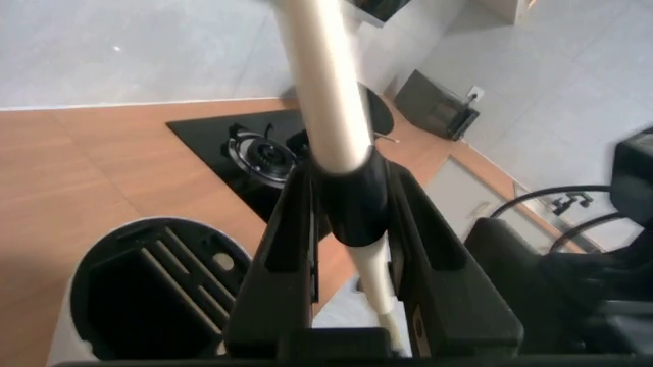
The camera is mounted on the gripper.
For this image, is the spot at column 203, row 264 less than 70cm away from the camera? Yes.
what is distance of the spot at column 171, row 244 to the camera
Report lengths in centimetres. Approximately 28.6cm.
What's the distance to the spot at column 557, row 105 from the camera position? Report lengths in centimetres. Approximately 155.3cm.
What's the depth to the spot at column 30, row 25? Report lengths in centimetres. Approximately 49.4cm.
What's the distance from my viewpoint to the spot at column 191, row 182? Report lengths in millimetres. Approximately 641mm.
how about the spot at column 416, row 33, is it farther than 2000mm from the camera No.
